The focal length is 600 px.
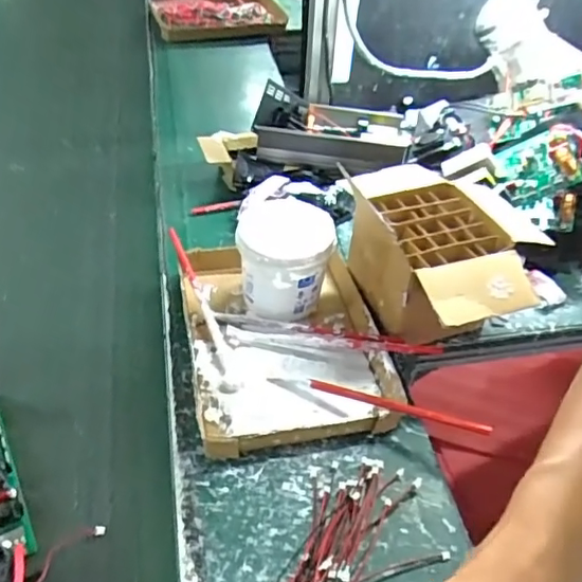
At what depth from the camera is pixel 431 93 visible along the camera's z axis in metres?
1.23

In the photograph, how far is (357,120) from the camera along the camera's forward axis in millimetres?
1047

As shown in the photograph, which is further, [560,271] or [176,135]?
[176,135]

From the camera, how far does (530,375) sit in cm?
127.5

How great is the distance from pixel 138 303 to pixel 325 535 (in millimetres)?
419

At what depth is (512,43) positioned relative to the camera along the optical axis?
1.09m

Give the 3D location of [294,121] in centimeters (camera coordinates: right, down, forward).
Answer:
(0.7, -29.9, 104.8)

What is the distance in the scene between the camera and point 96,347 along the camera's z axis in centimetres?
76.5

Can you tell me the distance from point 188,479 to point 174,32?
140.1 centimetres

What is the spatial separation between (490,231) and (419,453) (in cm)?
28.6

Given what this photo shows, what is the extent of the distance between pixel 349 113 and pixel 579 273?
459 mm

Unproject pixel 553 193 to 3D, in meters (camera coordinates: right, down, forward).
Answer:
(0.374, -0.139, 0.846)

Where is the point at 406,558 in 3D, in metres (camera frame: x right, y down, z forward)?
(0.114, 0.262, 0.584)

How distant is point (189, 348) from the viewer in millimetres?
758

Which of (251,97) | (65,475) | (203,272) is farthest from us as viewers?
(251,97)

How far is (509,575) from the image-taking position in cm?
25.8

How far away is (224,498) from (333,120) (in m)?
0.69

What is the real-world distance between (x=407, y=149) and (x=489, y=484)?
653mm

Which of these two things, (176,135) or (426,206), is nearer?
(426,206)

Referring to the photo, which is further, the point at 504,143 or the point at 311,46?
the point at 311,46

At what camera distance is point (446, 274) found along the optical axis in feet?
2.22

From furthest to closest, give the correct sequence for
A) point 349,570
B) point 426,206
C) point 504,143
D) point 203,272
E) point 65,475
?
point 504,143 → point 203,272 → point 426,206 → point 65,475 → point 349,570

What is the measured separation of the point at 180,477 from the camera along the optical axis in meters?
0.64
